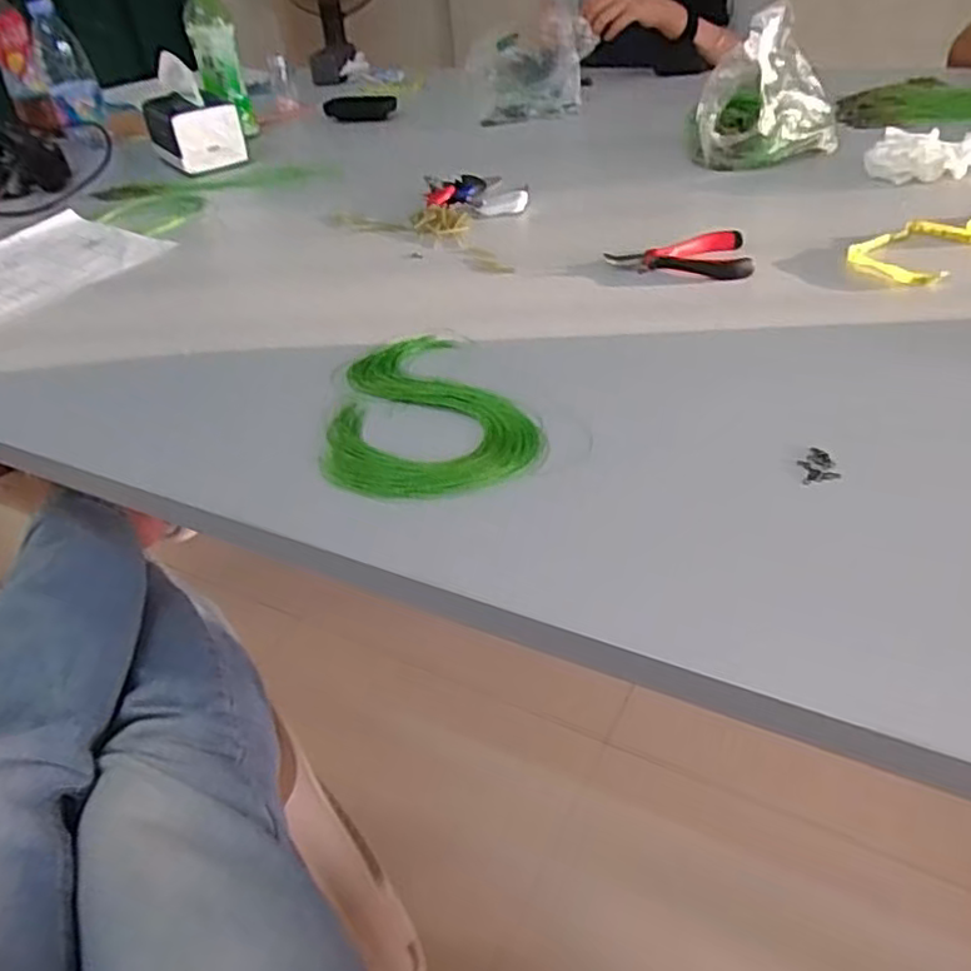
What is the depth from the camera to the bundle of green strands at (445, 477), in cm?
51.1
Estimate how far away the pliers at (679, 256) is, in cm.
65.9
